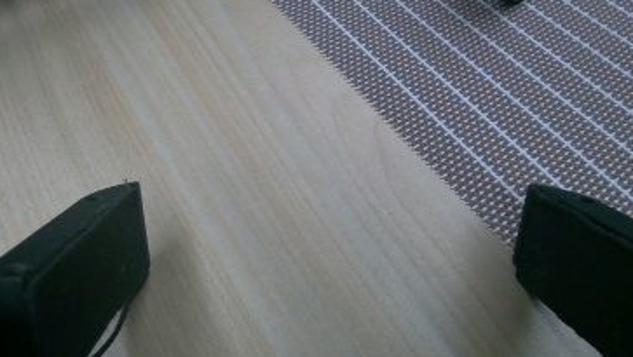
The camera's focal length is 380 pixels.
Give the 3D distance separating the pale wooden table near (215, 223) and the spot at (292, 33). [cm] Approx. 7.1 cm.
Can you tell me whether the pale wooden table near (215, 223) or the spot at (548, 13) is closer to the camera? The pale wooden table near (215, 223).
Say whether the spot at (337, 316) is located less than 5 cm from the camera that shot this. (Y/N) N.
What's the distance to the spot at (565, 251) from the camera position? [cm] Approx. 6.9 cm.
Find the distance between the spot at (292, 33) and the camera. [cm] Approx. 12.9 cm.
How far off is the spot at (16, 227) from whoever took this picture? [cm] Approx. 9.7 cm.
